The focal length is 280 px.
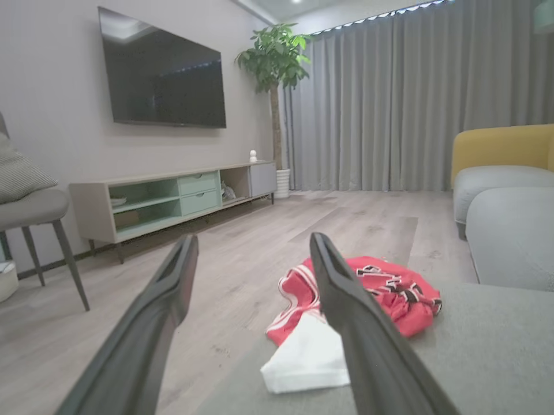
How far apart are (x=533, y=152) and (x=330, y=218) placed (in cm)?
169.7

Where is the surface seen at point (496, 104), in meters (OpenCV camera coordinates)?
(2.341, -1.107, 3.168)

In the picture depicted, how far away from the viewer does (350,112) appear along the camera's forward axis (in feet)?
12.685

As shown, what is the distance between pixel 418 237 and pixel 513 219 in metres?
0.974

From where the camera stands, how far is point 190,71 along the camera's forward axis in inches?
95.76

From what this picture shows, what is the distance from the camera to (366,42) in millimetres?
3622

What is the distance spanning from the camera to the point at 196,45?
2480 millimetres

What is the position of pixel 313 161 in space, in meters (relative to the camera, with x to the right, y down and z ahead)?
(0.525, -0.666, 4.200)

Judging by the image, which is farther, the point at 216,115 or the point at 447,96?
the point at 447,96

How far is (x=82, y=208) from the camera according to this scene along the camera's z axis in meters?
1.700

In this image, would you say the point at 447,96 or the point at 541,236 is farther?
the point at 447,96

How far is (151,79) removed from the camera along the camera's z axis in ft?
6.863

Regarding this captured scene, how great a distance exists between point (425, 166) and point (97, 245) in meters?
3.592

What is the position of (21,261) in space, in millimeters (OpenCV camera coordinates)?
(-1512, 318, 1493)

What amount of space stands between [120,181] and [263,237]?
102.7 centimetres

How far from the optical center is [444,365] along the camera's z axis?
11.58 inches

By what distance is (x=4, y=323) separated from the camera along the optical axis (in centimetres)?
105.5

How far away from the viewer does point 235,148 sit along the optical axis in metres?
3.220

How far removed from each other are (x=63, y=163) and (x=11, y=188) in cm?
67.1

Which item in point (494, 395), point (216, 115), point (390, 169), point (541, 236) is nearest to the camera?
point (494, 395)

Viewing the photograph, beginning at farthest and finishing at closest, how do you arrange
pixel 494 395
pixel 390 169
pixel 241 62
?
pixel 390 169, pixel 241 62, pixel 494 395

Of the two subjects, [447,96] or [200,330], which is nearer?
[200,330]

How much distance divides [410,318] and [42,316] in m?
1.455
